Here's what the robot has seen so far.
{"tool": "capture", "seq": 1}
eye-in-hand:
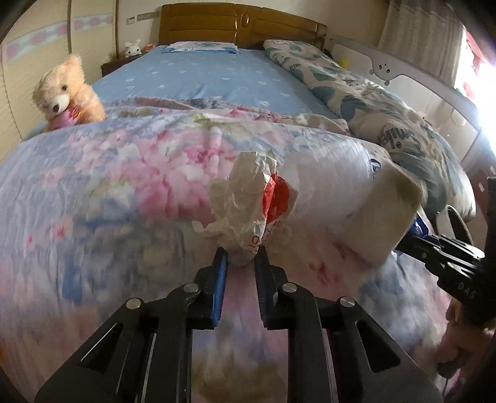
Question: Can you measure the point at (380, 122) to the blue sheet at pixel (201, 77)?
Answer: 27.1 inches.

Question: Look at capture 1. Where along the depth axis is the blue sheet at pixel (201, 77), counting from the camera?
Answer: 26.5 inches.

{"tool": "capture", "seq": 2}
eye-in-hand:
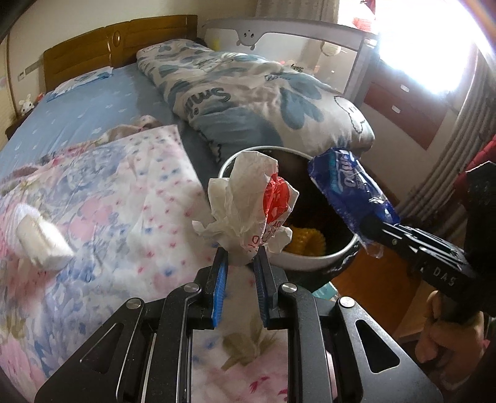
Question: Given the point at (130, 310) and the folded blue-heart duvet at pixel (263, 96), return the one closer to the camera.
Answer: The point at (130, 310).

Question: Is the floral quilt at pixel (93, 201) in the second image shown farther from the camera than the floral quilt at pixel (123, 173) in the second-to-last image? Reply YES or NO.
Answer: YES.

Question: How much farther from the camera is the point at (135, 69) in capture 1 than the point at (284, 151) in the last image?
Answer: 18.6 inches.

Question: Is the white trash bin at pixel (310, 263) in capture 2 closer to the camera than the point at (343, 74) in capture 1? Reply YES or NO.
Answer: YES.

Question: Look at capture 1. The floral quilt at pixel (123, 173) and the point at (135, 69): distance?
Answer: 41.8 inches.

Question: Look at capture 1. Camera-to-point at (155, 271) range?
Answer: 4.9 inches.

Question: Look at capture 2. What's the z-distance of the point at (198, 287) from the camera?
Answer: 3.1 inches.

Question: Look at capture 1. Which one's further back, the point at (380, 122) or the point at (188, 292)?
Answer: The point at (380, 122).

